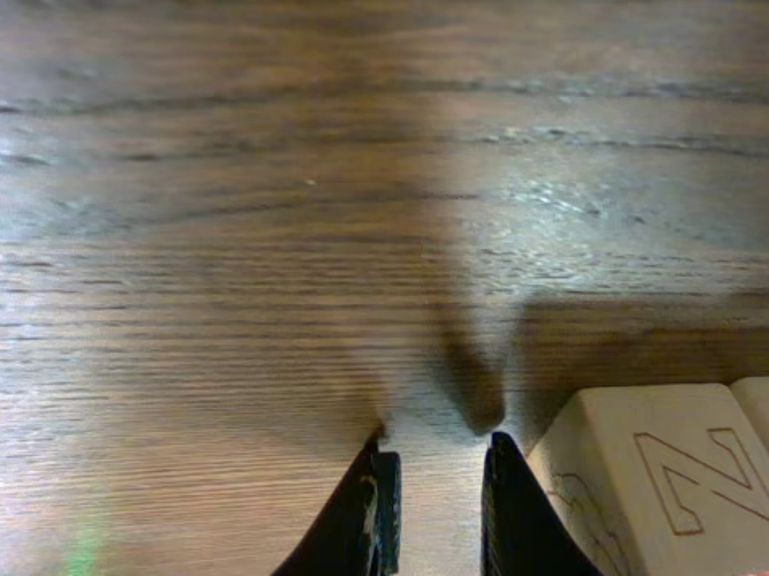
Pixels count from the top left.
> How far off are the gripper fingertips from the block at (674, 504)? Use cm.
4.3cm
